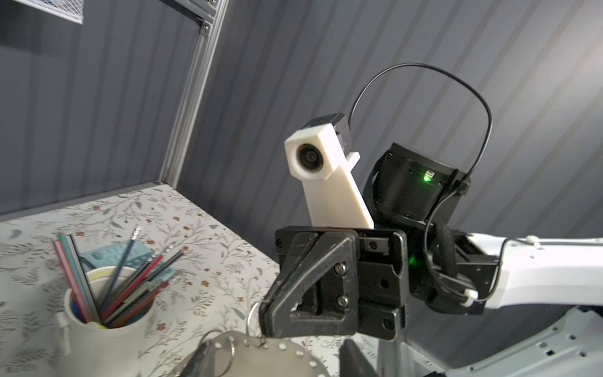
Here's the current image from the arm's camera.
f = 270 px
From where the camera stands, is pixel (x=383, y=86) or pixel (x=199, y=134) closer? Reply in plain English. Pixel (x=383, y=86) is closer.
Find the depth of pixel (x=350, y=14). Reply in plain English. Around 24.5 inches.
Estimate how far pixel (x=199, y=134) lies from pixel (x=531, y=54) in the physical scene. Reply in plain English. I get 30.1 inches.
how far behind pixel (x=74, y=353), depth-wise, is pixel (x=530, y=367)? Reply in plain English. It's 3.3 inches farther away.
